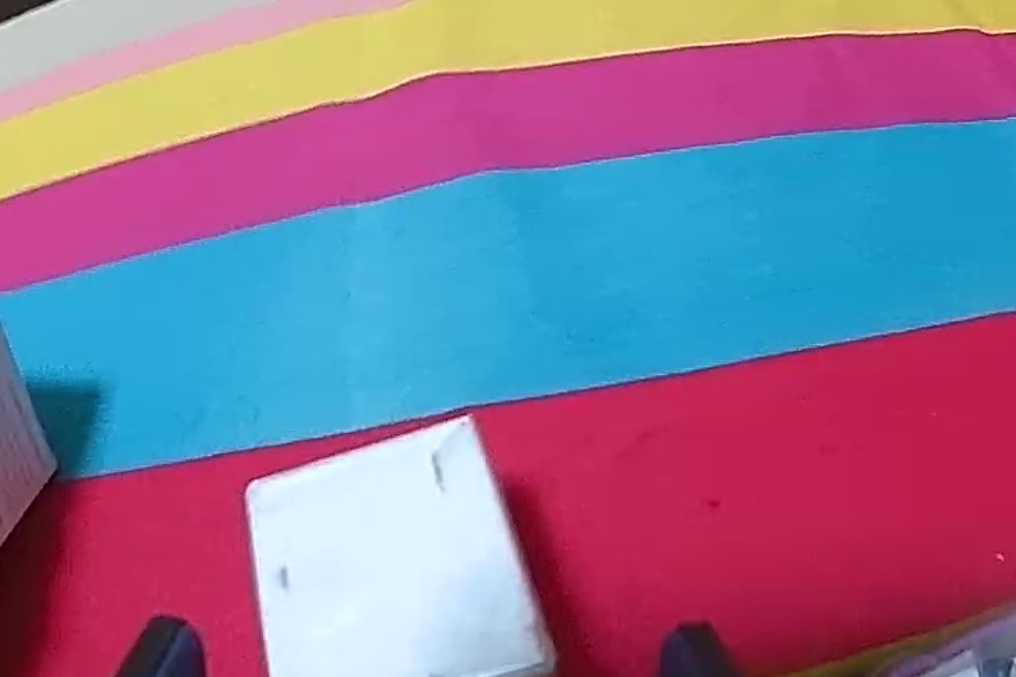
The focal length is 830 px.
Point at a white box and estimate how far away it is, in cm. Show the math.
Position in the image: (402, 595)
Edges: (264, 646), (525, 567)
Size in pixels = √((525 - 264)² + (646 - 567)²) = 273 px
Physical size ≈ 4.3 cm
Depth = focal length × physical size / size in pixels = 830 × 4.3 / 273 = 13.1 cm
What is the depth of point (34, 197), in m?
0.231
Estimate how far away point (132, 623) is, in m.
0.158
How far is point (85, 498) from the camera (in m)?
0.175
